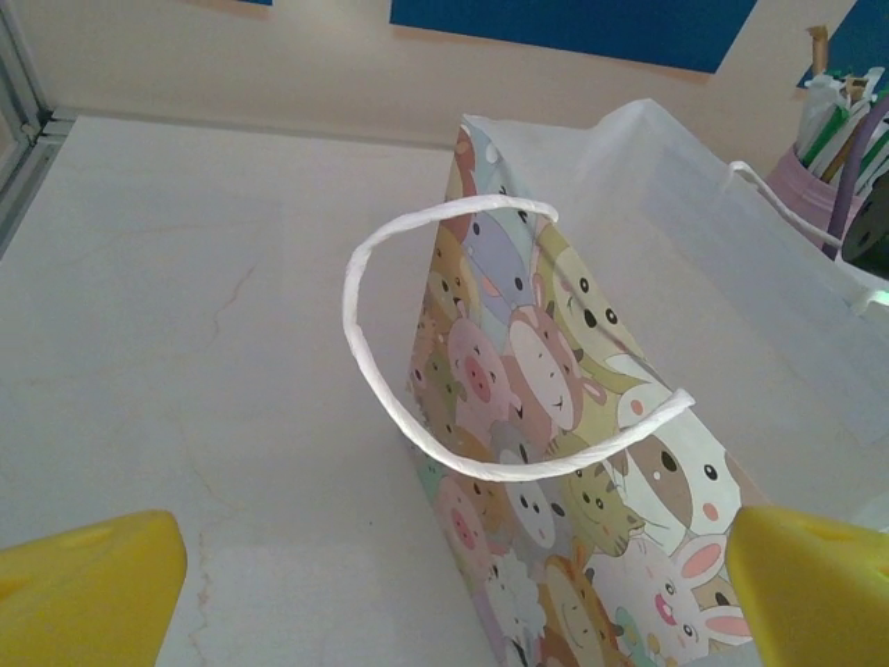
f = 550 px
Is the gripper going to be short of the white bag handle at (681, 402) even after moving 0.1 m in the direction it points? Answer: no
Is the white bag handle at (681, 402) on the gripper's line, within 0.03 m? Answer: no
